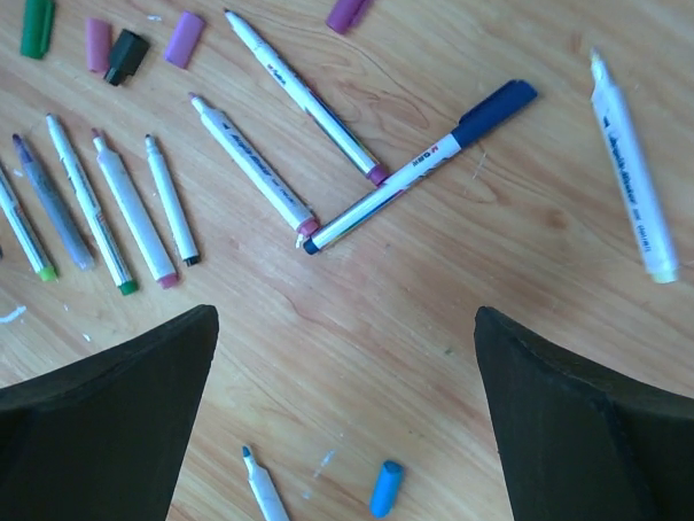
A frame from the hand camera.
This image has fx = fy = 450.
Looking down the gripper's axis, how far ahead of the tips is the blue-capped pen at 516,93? 11.3 cm
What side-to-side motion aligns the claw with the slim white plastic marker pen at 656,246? right: 14.0 cm
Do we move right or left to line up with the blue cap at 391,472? right
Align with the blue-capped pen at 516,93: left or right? right
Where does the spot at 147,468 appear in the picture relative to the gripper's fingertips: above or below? below
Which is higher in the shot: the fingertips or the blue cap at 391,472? the fingertips
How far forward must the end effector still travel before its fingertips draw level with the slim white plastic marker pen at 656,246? 5.4 cm
